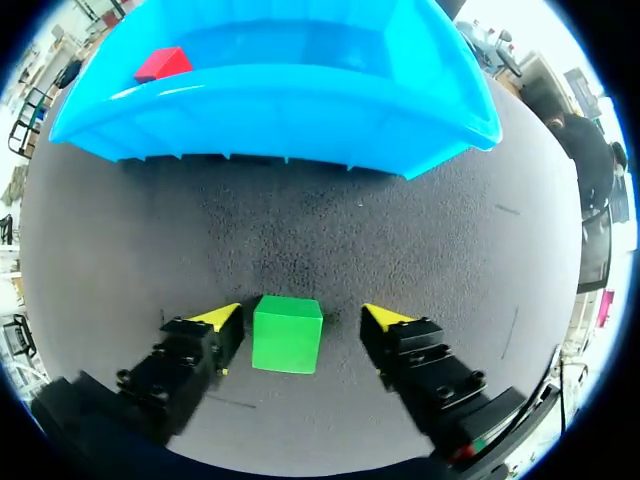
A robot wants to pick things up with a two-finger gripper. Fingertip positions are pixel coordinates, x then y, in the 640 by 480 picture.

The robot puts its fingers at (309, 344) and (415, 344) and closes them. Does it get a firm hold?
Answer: No

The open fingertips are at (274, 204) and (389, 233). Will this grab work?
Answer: No

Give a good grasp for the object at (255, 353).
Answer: [[239, 319], [337, 331]]

